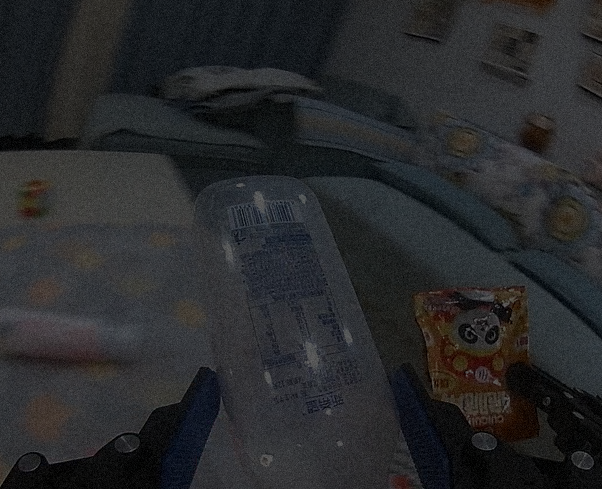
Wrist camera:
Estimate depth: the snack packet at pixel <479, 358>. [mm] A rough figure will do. 199
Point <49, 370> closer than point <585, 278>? Yes
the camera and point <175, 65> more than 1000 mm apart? Yes
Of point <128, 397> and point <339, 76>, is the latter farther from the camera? Yes
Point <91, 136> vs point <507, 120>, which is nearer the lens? point <91, 136>
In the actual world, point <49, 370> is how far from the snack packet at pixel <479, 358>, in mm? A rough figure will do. 393
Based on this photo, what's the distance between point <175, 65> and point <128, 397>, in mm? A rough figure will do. 2127
